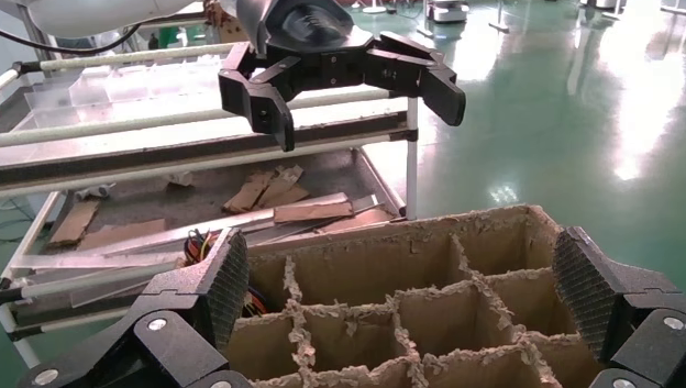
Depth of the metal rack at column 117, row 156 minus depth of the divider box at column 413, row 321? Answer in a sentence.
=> The gap is 62.4cm.
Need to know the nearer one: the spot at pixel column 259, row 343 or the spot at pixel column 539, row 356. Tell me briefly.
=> Should be the spot at pixel column 539, row 356.
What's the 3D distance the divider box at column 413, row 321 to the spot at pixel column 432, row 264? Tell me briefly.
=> approx 9.2cm
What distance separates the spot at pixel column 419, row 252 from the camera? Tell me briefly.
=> Looks like 53.1cm.
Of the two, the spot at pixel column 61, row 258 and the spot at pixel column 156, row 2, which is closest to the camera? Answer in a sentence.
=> The spot at pixel column 156, row 2 is closest.
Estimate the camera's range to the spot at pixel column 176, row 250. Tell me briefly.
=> Depth: 143.1cm.
